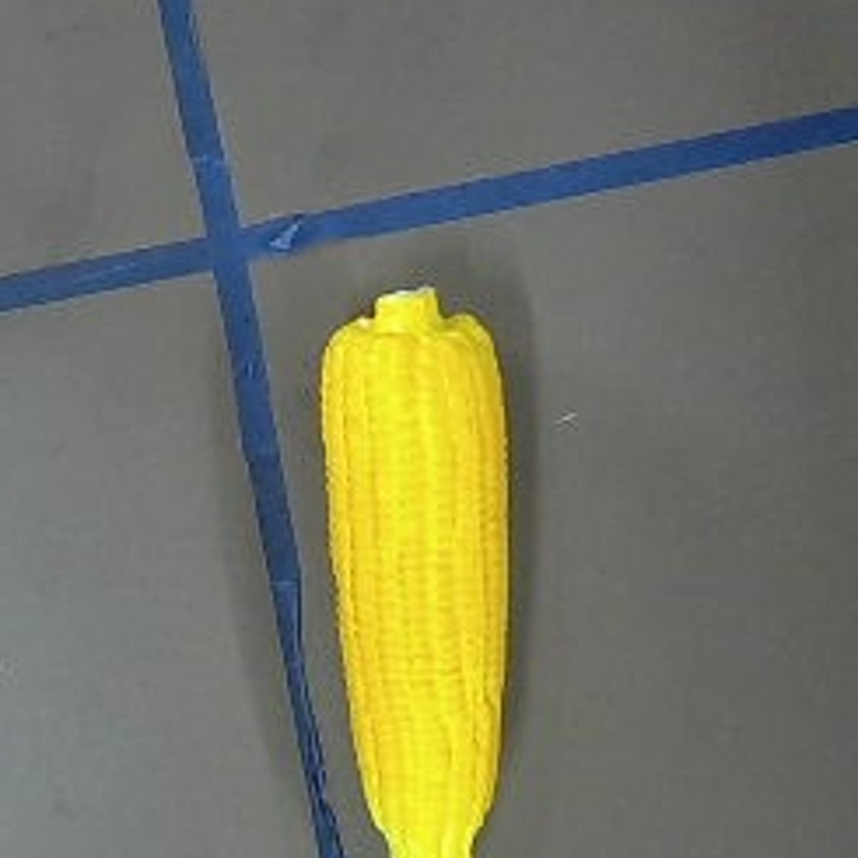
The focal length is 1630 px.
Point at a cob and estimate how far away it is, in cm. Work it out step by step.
Location: (411, 383)
Edge pixels: (338, 609), (506, 598)
Apparent size = √((506 − 338)² + (609 − 598)²) = 168 px
Real size ≈ 4.7 cm
Distance = focal length × real size / apparent size = 1630 × 4.7 / 168 = 45.6 cm
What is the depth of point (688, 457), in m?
0.492
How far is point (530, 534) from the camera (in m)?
0.496
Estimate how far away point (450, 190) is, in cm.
47.2
